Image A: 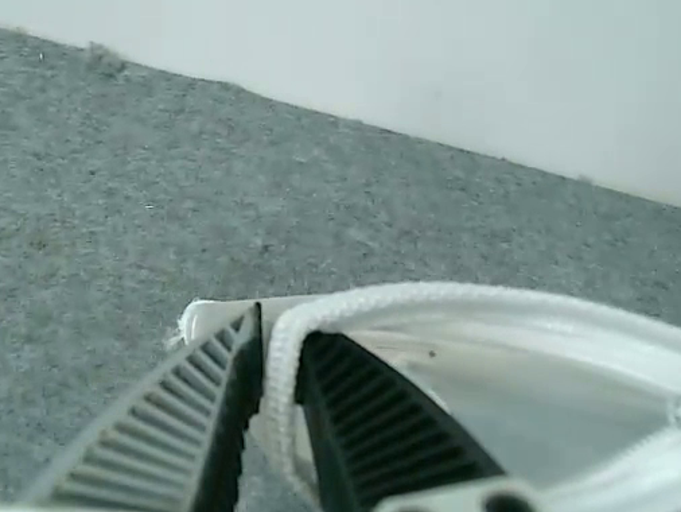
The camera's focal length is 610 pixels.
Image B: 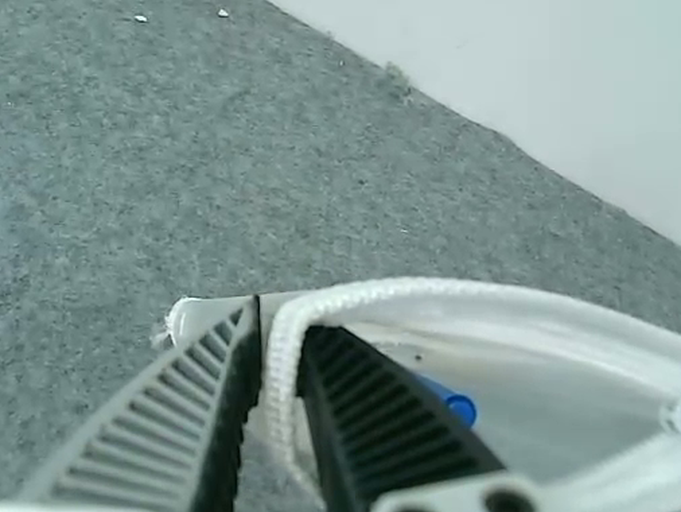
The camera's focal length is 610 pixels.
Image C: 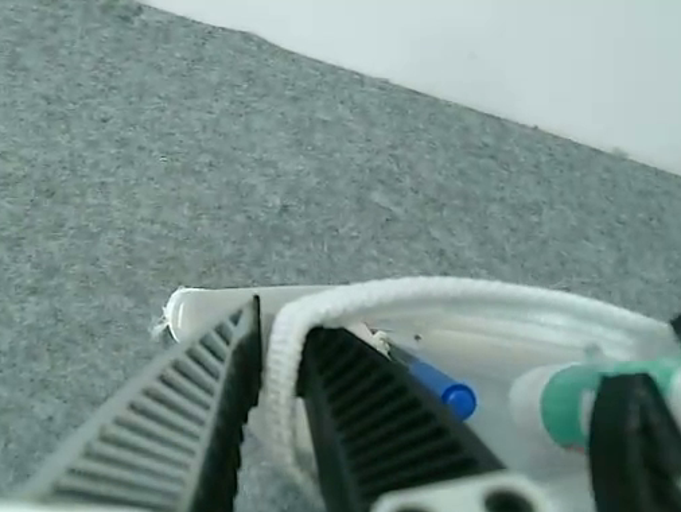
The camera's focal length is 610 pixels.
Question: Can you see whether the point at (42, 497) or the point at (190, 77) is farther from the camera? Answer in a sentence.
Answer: Given the point at (42, 497) and the point at (190, 77), the farther one from the lens is the point at (190, 77).

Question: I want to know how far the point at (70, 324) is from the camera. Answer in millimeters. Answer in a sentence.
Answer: The camera sees the point at (70, 324) at a depth of 277 millimeters.

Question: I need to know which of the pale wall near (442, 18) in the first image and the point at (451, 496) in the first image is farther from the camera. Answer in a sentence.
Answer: Of the pale wall near (442, 18) in the first image and the point at (451, 496) in the first image, the more distant from the viewpoint is the pale wall near (442, 18) in the first image.

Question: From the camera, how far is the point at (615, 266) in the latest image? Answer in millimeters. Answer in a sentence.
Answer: Relative to the camera, the point at (615, 266) in the latest image sits at a depth of 368 millimeters.

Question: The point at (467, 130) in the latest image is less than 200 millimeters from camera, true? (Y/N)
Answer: N

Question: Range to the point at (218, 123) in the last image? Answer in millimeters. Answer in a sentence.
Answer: The camera is separated from the point at (218, 123) in the last image by 364 millimeters.

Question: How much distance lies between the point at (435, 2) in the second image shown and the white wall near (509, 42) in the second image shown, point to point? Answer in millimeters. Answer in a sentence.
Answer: The distance of the point at (435, 2) in the second image shown from the white wall near (509, 42) in the second image shown is about 59 millimeters.

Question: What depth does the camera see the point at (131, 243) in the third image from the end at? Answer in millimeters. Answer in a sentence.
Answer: The z-distance from the camera to the point at (131, 243) in the third image from the end is 345 millimeters.

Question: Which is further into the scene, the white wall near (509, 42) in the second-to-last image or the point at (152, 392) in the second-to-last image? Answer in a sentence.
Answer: Between the white wall near (509, 42) in the second-to-last image and the point at (152, 392) in the second-to-last image, the more distant from the lens is the white wall near (509, 42) in the second-to-last image.

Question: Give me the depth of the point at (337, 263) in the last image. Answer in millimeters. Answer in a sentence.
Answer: In camera coordinates, the point at (337, 263) in the last image has a depth of 326 millimeters.

